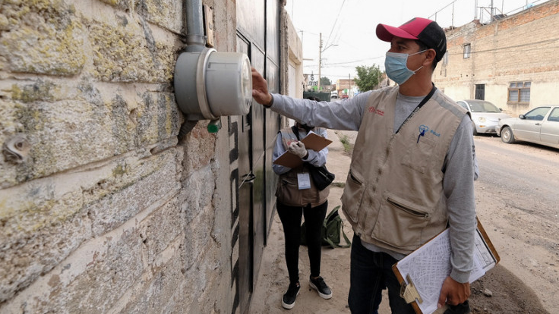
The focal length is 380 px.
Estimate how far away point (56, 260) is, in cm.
55.2
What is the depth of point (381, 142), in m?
1.215
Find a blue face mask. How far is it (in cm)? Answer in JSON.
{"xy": [399, 67], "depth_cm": 125.7}
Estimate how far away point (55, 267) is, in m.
0.552
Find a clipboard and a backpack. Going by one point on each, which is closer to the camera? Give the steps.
Clipboard: at (438, 258), depth ≈ 113.7 cm
Backpack: at (329, 231), depth ≈ 239.5 cm
Comparison: 113.7 < 239.5
Answer: clipboard
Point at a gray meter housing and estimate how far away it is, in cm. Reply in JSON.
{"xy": [213, 83], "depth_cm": 81.3}
